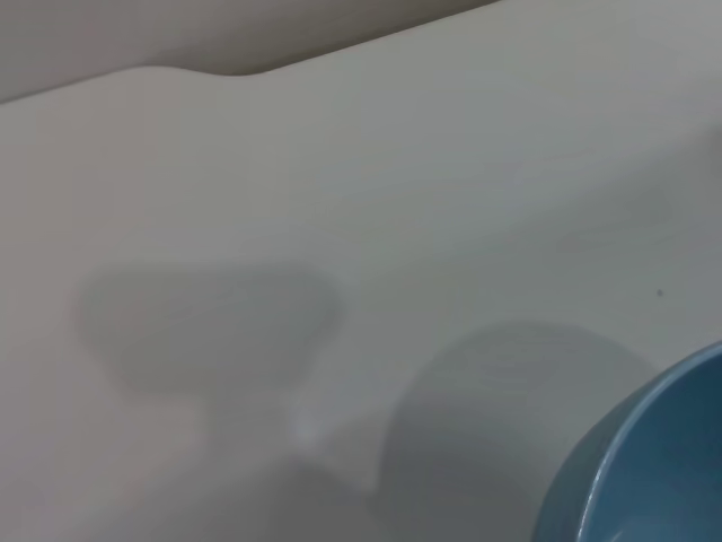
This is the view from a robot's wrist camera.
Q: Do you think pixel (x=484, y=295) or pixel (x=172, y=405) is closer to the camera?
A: Pixel (x=172, y=405)
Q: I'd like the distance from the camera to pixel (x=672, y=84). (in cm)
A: 38.4 cm
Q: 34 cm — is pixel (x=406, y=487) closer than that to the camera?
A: Yes
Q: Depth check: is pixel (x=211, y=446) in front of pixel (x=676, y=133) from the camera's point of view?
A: Yes
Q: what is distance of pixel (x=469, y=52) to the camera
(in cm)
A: 37.2 cm
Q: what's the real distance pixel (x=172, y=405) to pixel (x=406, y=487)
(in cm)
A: 9.7 cm
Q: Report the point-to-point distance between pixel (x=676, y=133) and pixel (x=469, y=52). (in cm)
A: 11.8 cm
